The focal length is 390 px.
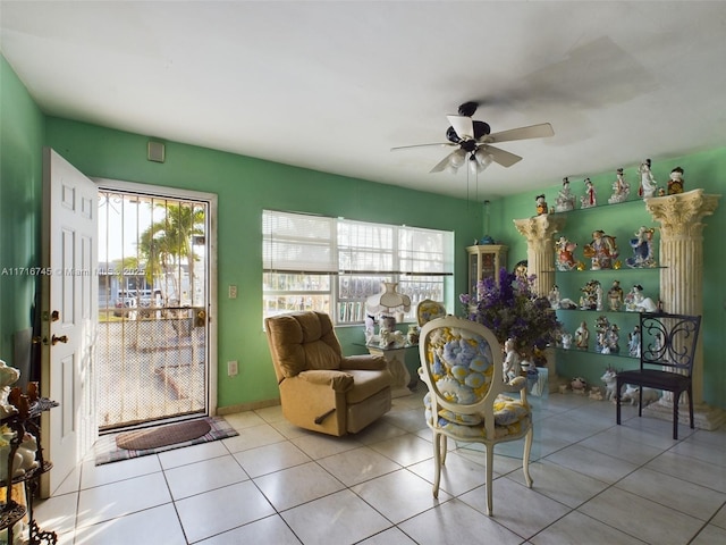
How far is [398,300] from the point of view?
13.8 feet

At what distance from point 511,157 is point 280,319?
2.23 meters

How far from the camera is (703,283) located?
3.79 metres

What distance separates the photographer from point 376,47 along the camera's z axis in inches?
81.4

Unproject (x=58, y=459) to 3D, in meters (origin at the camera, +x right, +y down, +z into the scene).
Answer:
(-1.86, 1.14, 2.37)

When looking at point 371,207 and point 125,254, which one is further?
point 371,207

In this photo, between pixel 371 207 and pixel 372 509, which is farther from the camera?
pixel 371 207

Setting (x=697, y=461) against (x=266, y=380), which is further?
(x=266, y=380)

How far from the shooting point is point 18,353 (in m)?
2.22

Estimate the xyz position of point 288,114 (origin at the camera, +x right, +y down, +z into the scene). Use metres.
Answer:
(-0.56, -1.19, 2.91)

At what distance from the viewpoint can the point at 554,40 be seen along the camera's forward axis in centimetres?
200

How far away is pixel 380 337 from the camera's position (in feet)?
14.2

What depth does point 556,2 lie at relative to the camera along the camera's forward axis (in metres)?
1.73

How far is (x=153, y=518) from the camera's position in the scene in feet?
6.86

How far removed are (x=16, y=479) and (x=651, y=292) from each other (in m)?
5.21

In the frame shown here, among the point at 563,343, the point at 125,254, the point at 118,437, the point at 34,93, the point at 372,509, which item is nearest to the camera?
the point at 372,509

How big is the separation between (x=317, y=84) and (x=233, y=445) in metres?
2.68

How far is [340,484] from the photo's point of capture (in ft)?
7.95

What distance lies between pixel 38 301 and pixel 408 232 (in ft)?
12.7

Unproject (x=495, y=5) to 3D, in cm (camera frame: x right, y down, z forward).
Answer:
(59, -120, 174)

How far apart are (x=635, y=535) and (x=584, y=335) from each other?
2.82 metres

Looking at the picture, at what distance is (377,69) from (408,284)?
327 centimetres

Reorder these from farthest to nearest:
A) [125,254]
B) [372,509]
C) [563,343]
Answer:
1. [563,343]
2. [125,254]
3. [372,509]
